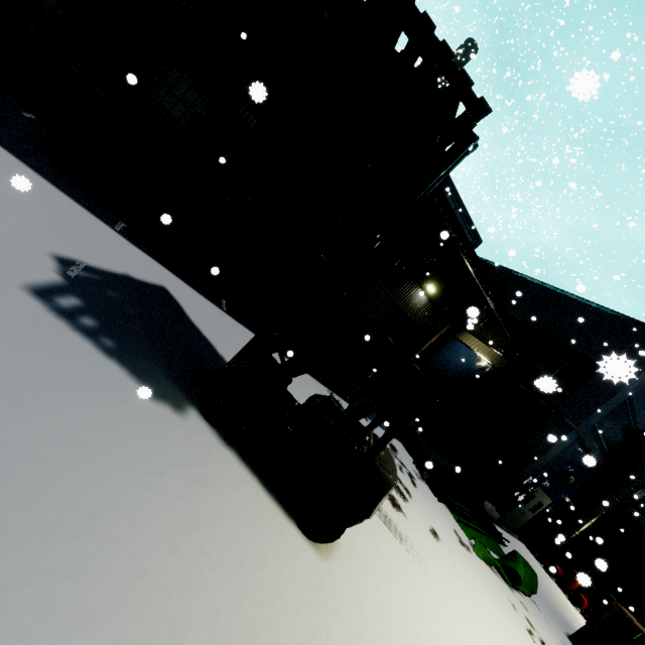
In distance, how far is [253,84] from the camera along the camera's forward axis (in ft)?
8.14

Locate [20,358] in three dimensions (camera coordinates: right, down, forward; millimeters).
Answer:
(-2402, 285, 2566)

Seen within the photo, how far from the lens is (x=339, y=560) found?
379 cm

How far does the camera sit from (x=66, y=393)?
8.68 feet

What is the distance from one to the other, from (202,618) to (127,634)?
518 millimetres

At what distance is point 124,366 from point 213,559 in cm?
207

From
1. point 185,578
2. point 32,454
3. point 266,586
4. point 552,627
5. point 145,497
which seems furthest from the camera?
point 552,627

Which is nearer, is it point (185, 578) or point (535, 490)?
point (185, 578)

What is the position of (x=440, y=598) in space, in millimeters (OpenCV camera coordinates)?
(1872, 4357, 5098)

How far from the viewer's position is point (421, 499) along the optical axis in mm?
8375

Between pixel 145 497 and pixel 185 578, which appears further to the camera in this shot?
pixel 145 497

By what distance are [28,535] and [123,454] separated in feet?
2.75

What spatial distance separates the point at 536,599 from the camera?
10.0 meters

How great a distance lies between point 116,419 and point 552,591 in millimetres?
18381

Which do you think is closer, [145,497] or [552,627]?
[145,497]

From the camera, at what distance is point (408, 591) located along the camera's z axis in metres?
4.50

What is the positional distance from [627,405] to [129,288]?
1853 centimetres

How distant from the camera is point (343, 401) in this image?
959cm

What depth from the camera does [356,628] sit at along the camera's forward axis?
3207 millimetres

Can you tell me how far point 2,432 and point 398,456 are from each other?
962 cm

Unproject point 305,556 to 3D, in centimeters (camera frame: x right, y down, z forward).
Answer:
(-18, 248, 341)

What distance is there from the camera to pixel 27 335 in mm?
2781

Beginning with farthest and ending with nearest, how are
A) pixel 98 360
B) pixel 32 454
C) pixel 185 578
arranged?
pixel 98 360, pixel 185 578, pixel 32 454
